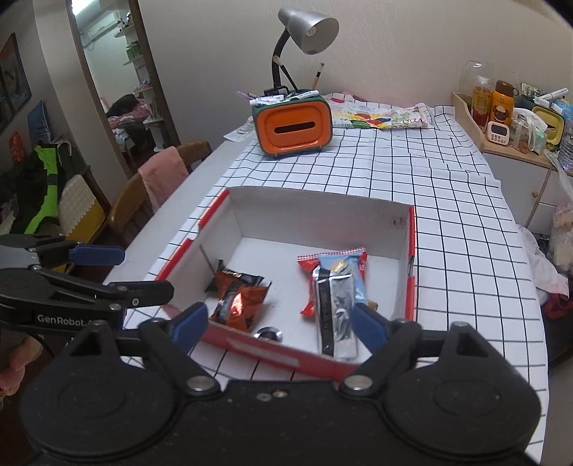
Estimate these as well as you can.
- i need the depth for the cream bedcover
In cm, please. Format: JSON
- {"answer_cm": null}
- which one is more distant the spot at pixel (135, 85) or the spot at pixel (275, 125)
Format: JSON
- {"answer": "spot at pixel (135, 85)"}
- Can you see a light blue packet? Format: JSON
- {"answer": true}
- Point to a silver bar. Format: JSON
- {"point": [335, 315]}
- Estimate depth: the spot at pixel (495, 151). In cm, please. Format: JSON
- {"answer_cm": 55.5}
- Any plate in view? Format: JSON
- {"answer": false}
